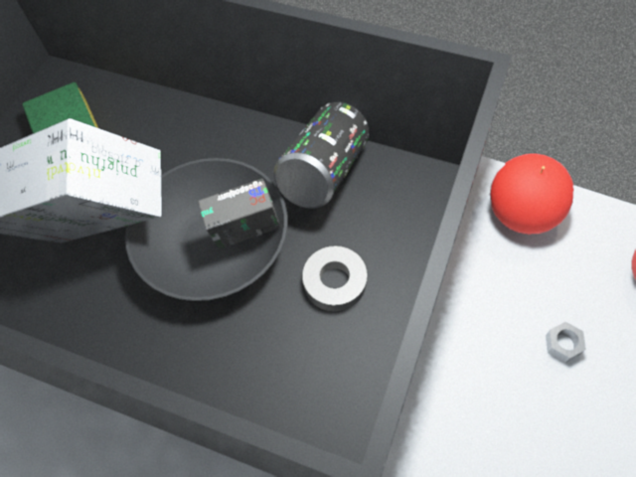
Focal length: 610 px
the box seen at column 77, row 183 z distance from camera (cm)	53
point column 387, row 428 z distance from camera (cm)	41
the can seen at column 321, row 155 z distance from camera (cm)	61
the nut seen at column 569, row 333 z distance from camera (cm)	60
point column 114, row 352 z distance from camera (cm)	63
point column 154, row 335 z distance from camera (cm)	63
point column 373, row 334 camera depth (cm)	62
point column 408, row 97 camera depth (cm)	65
